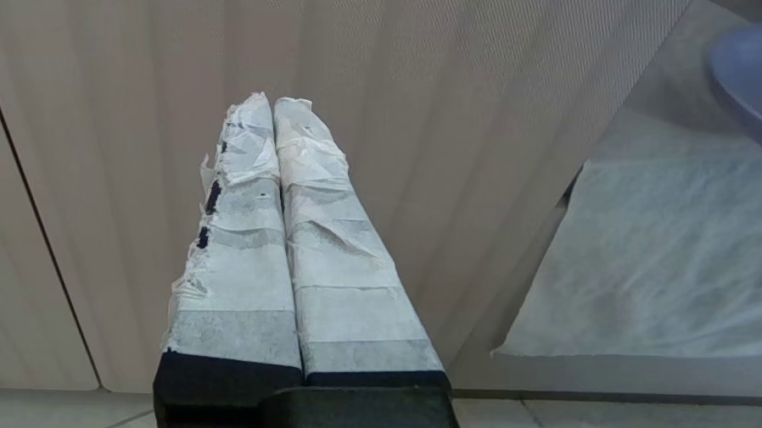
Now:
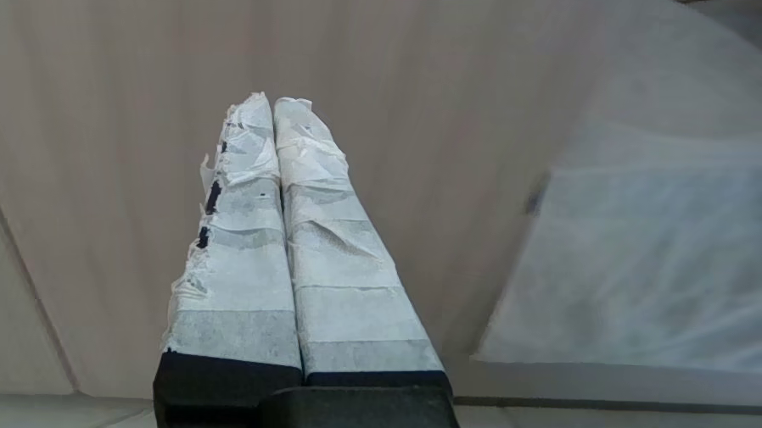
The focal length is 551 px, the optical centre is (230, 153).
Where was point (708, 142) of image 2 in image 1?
[739, 135]
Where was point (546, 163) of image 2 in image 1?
[583, 156]
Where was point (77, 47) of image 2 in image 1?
[125, 43]
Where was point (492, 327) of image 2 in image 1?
[517, 320]
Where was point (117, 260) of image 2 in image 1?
[150, 255]
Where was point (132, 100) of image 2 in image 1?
[176, 95]
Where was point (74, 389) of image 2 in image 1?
[98, 385]
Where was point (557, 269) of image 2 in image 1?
[585, 261]
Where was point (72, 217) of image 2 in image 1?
[108, 212]
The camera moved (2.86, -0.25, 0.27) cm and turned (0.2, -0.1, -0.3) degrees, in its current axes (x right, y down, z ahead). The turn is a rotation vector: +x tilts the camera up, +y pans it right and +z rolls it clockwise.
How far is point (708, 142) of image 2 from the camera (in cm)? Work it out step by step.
Match in image 1: (739, 135)
Lens distortion: small
Corrected for the turn = (739, 135) rotated by (-0.2, 0.1, 0.3) degrees = (741, 140)
Parallax in x = 741 − 708 = 33 px
Pixels from centre = 741 − 230 = 511 px
Depth = (focal length × move right − pixels from centre × move ahead) / parallax = (551 × 2.86 − 511 × 0.27) / 33 = (1575.86 − 137.97) / 33 = 1437.89 / 33 = 43.6 cm
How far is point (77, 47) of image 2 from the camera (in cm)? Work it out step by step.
Match in image 1: (125, 43)
Lens distortion: small
Corrected for the turn = (125, 43) rotated by (-0.2, 0.1, 0.3) degrees = (127, 44)
Parallax in x = 127 − 77 = 50 px
Pixels from centre = 127 − 230 = -103 px
Depth = (focal length × move right − pixels from centre × move ahead) / parallax = (551 × 2.86 − (-103) × 0.27) / 50 = (1575.86 − (-27.81)) / 50 = 1603.67 / 50 = 32.1 cm
